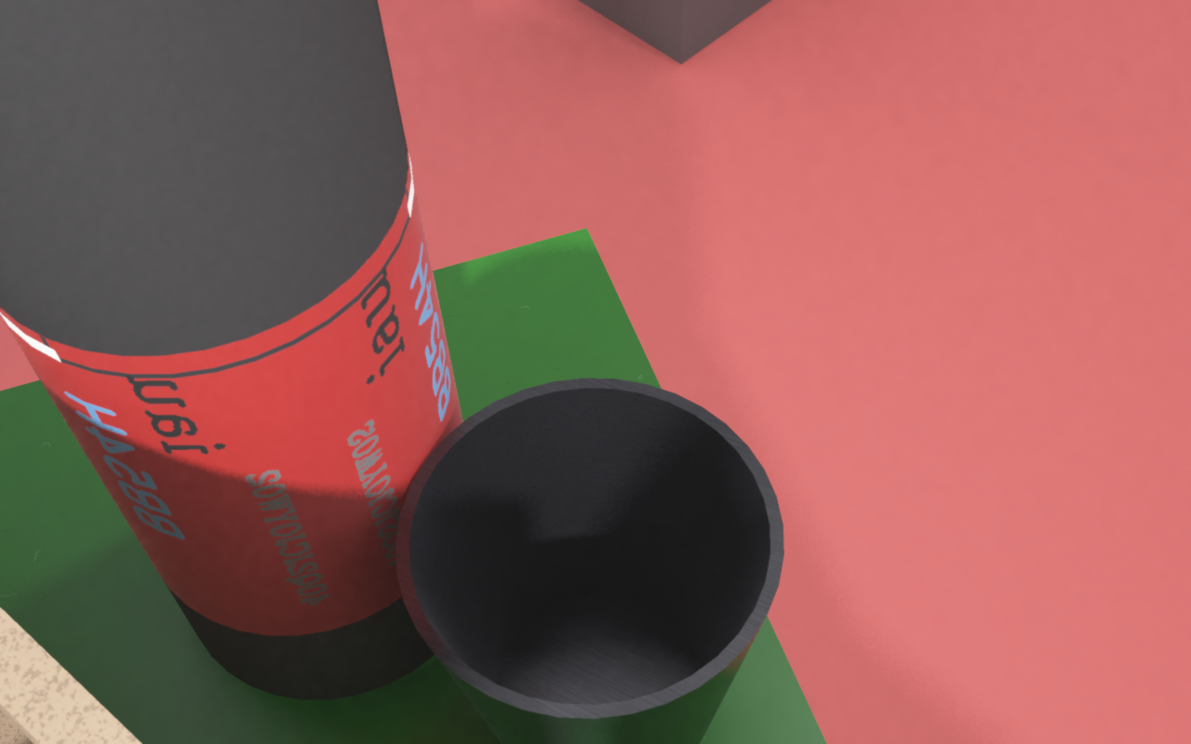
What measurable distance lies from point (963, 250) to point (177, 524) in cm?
136.6

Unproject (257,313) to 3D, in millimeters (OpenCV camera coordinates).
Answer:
(-61, -11, 246)

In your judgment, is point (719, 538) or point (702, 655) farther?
point (702, 655)

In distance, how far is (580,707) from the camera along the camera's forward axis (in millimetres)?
278

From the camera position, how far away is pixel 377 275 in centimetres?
26.5

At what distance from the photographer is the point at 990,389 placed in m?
1.436

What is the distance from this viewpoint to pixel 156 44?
19.7cm

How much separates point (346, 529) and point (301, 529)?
0.011 meters

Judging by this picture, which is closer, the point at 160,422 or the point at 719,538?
the point at 160,422

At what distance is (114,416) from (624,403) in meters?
0.119

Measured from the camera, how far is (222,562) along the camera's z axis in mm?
310

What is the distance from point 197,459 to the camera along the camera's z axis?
275mm

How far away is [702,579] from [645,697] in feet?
0.255

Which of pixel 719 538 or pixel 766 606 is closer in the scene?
pixel 766 606

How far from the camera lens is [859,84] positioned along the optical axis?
1.727m

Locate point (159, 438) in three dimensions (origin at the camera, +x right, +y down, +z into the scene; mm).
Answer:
(-87, 13, 270)

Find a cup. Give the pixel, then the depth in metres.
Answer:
(591, 562), 0.373 metres

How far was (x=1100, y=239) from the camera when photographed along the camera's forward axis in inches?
61.26
